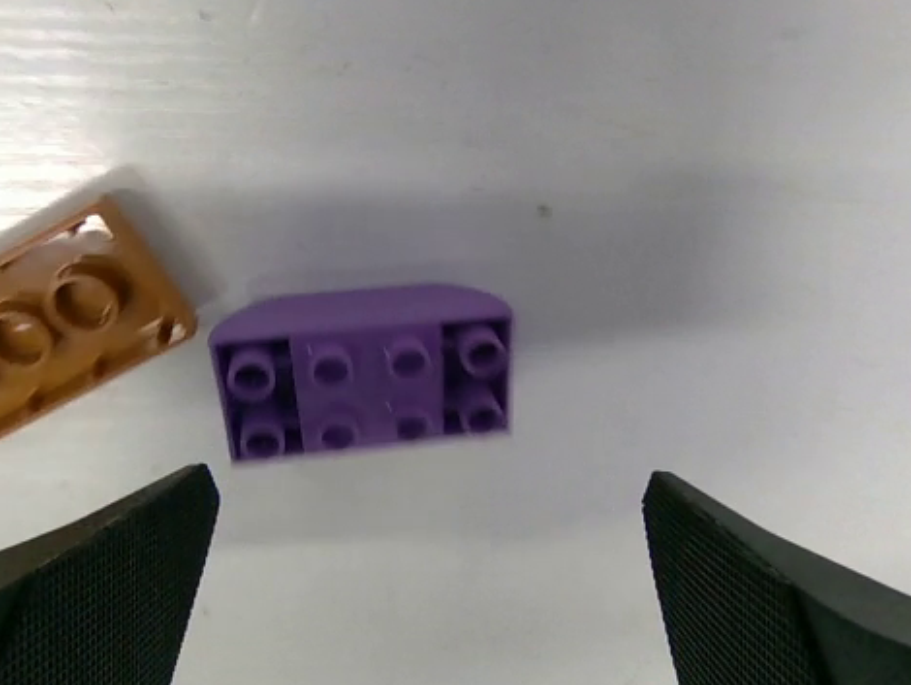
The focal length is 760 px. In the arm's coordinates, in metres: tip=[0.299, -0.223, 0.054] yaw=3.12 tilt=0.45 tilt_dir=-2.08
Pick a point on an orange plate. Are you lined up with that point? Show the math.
Orange plate: pixel (14, 328)
Where the gripper would land: (409, 425)
Offset right in the image ≈ -0.080 m
Offset up in the image ≈ 0.022 m
Image right, in the arm's axes = (cos(yaw), sin(yaw)) = (cos(3.12), sin(3.12)) = (-1.000, 0.022)
Image up, in the arm's axes = (-sin(yaw), cos(yaw)) = (-0.022, -1.000)
Move = offset right · image right + offset up · image up = -0.080 · (-1.000, 0.022) + 0.022 · (-0.022, -1.000) = (0.080, -0.024) m
New position = tip + move = (0.299, -0.223) + (0.080, -0.024) = (0.379, -0.247) m
Length of the move = √(0.080² + (-0.024)²) = 0.084 m
Lined up (within 0.02 m)? 0.084 ≥ 0.02, so no
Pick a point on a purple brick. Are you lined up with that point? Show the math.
Purple brick: pixel (363, 377)
Where the gripper would land: (409, 425)
Offset right in the image ≈ -0.009 m
Offset up in the image ≈ 0.012 m
Image right, in the arm's axes = (cos(yaw), sin(yaw)) = (cos(3.12), sin(3.12)) = (-1.000, 0.022)
Image up, in the arm's axes = (-sin(yaw), cos(yaw)) = (-0.022, -1.000)
Move = offset right · image right + offset up · image up = -0.009 · (-1.000, 0.022) + 0.012 · (-0.022, -1.000) = (0.009, -0.012) m
New position = tip + move = (0.299, -0.223) + (0.009, -0.012) = (0.308, -0.235) m
Length of the move = √(0.009² + (-0.012)²) = 0.015 m
Lined up (within 0.02 m)? 0.015 < 0.02, so yes
